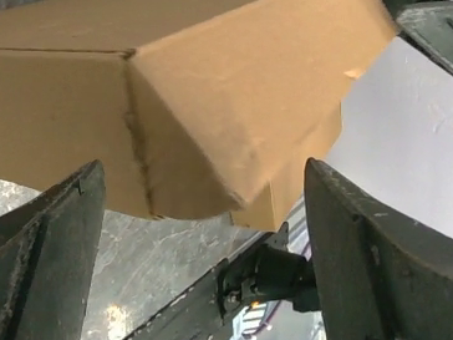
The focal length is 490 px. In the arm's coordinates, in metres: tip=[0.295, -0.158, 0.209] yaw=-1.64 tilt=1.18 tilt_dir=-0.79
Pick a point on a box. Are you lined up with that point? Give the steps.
Box: pixel (199, 80)
Spot straight below the gripper: (137, 158)
Error right in the picture ~ 0.016 m
Error up in the picture ~ 0.025 m
Picture right, in the arm's axes = (cos(yaw), sin(yaw)) = (cos(-1.64), sin(-1.64)) = (-0.069, -0.998)
Picture up, in the arm's axes = (-sin(yaw), cos(yaw)) = (0.998, -0.069)
Move = error right * picture right + error up * picture up = 0.016 * (-0.069, -0.998) + 0.025 * (0.998, -0.069) = (0.024, -0.018) m
New position = tip + move = (0.295, -0.158) + (0.024, -0.018) = (0.319, -0.176) m
Distance to move = sqrt(0.024**2 + (-0.018)**2) = 0.030 m
Lined up (within 0.02 m)? 0.030 >= 0.02, so no
